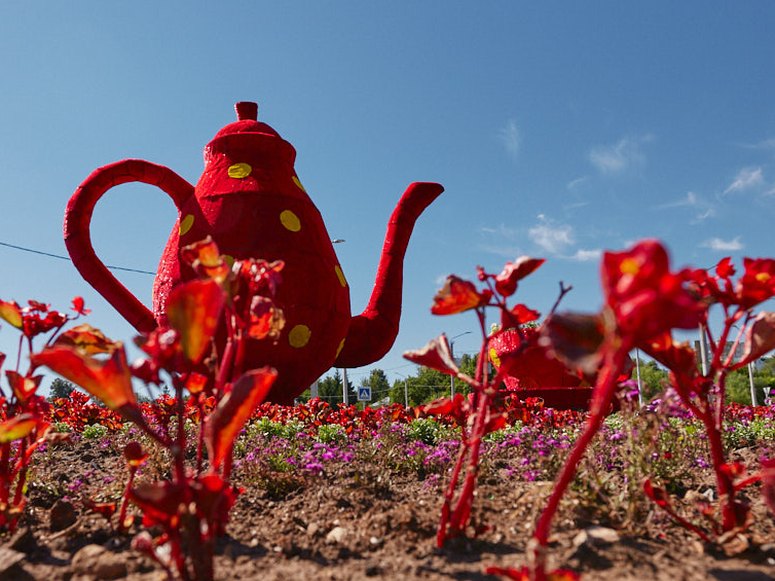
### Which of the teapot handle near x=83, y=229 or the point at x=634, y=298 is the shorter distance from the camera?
The point at x=634, y=298 is in front.

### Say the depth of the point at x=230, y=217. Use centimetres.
Roughly 496.6 cm.

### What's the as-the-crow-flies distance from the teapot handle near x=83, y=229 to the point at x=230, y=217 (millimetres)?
Just about 1030 mm.

